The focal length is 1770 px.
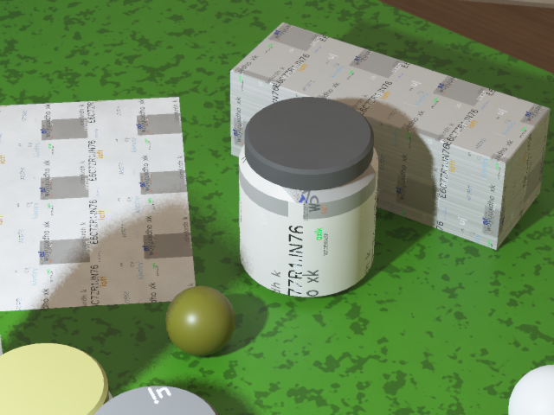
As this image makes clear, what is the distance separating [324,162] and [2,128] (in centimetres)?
28.3

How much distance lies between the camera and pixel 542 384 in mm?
934

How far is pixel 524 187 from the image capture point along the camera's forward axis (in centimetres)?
110.0

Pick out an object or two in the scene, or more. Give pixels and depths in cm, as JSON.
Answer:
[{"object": "ball", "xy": [200, 321], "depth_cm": 99.2}, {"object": "jar", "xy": [307, 197], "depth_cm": 100.5}]

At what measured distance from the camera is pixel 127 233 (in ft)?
3.62

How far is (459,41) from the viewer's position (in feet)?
4.18

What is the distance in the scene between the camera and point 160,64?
1.25 m

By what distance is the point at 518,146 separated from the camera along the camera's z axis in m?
1.06

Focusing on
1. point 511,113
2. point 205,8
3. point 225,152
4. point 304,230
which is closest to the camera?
point 304,230

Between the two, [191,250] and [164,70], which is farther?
[164,70]

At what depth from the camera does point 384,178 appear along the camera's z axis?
1.11 meters

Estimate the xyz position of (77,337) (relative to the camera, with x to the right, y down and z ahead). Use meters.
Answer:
(-0.116, 0.076, 1.029)

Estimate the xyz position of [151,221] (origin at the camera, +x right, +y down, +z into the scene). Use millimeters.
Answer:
(-78, 9, 1112)

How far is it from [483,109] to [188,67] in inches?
9.74

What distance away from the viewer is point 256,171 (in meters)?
1.01

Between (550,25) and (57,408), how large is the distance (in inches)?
84.40

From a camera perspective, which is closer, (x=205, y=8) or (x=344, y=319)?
(x=344, y=319)

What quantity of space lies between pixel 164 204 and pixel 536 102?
274 millimetres
